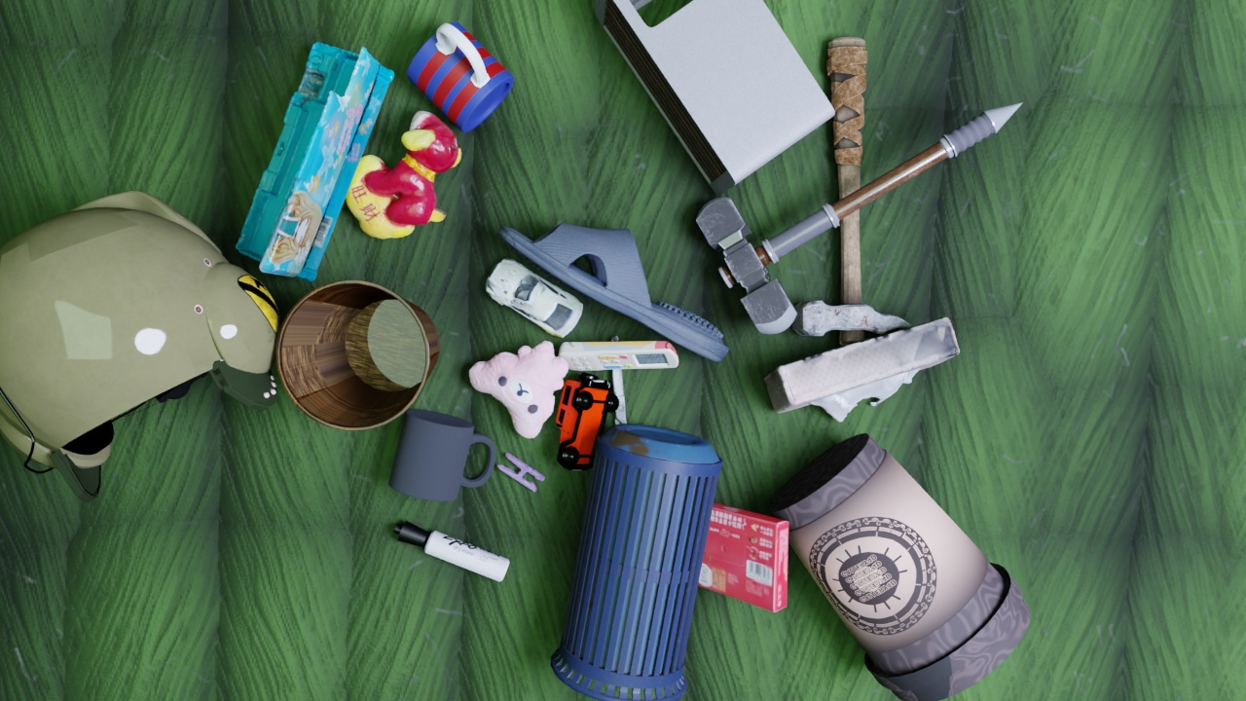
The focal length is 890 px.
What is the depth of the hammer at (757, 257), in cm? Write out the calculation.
Opposite edges: (699, 213), (1019, 108)
Real size parallel to the image plane ≈ 33.2 cm
Size in pixels = √((1019 - 699)² + (213 - 108)²) = 337 px
Distance from the camera = focal length · real size / size in pixels = 890 · 33.2 / 337 = 87.7 cm
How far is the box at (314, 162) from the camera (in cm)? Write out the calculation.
Opposite edges: (362, 49), (273, 275)
Real size parallel to the image plane ≈ 23.4 cm
Size in pixels = √((362 - 273)² + (275 - 49)²) = 243 px
Distance from the camera = focal length · real size / size in pixels = 890 · 23.4 / 243 = 85.7 cm
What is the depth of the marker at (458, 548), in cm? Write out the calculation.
Opposite edges: (393, 527), (507, 572)
Real size parallel to the image plane ≈ 13.0 cm
Size in pixels = √((507 - 393)² + (572 - 527)²) = 123 px
Distance from the camera = focal length · real size / size in pixels = 890 · 13.0 / 123 = 94.1 cm
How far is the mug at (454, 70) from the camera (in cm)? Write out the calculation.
Opposite edges: (424, 42), (494, 110)
Real size parallel to the image plane ≈ 9.5 cm
Size in pixels = √((494 - 424)² + (110 - 42)²) = 98 px
Distance from the camera = focal length · real size / size in pixels = 890 · 9.5 / 98 = 86.3 cm
